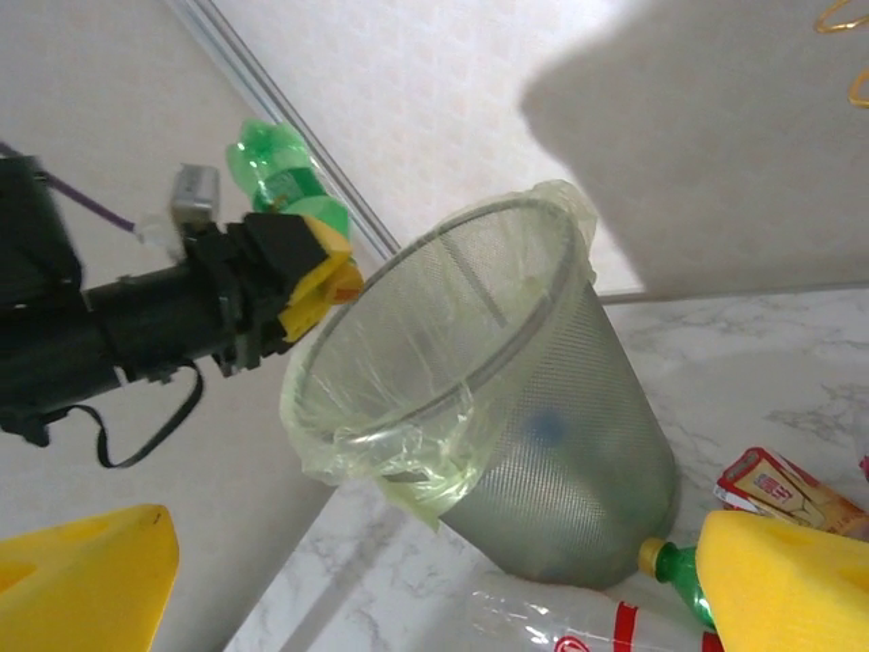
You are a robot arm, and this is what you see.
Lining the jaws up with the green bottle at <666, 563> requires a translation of 18 centimeters to the right and 27 centimeters down.
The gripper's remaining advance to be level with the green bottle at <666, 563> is 23 centimeters.
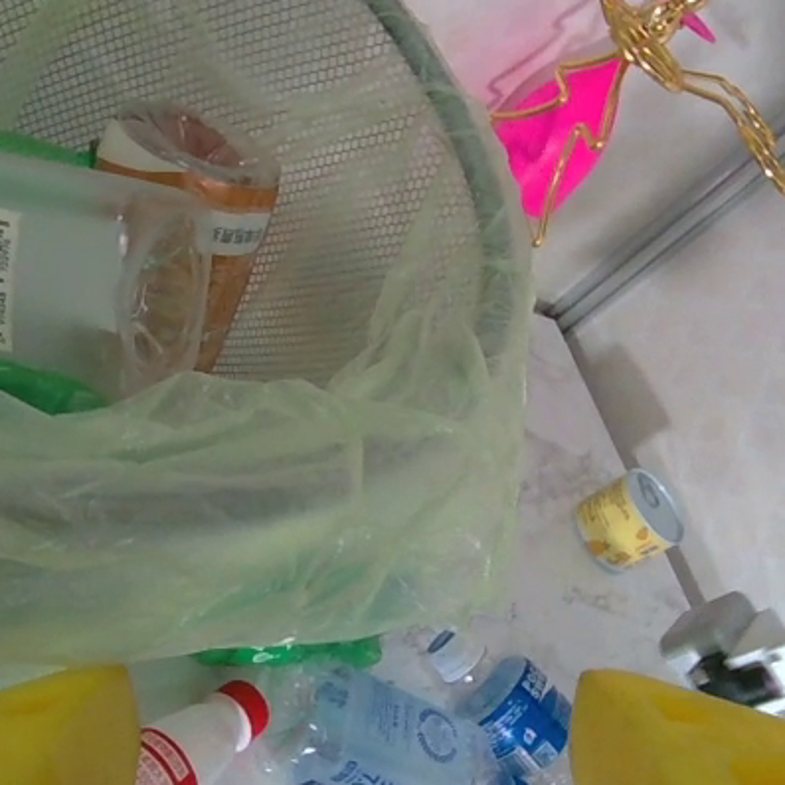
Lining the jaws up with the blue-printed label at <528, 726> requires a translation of 10 centimeters to the right and 28 centimeters down.
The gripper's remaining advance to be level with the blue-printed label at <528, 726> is 25 centimeters.
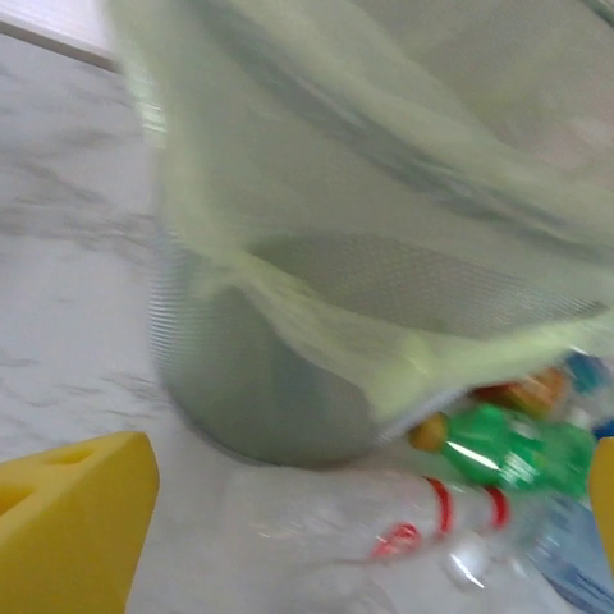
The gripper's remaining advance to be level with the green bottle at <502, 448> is 20 centimeters.
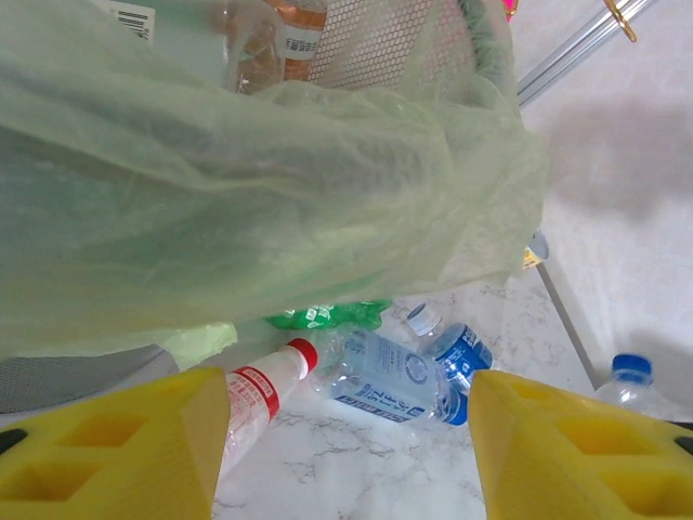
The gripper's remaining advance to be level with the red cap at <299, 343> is 20 centimeters.
